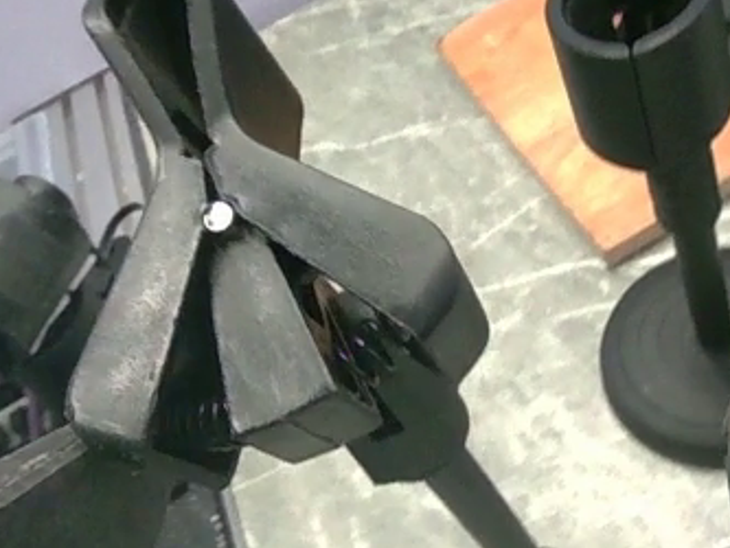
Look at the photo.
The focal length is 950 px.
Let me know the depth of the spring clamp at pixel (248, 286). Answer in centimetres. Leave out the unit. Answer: 13
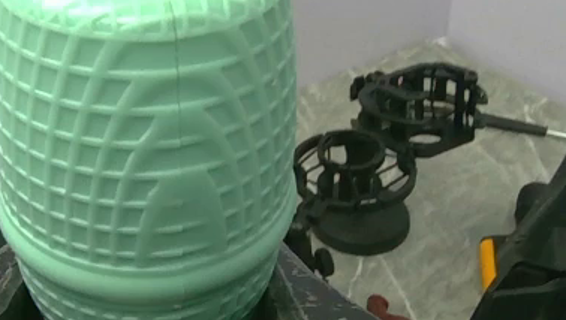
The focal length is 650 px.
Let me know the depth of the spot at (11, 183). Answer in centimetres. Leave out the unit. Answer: 8
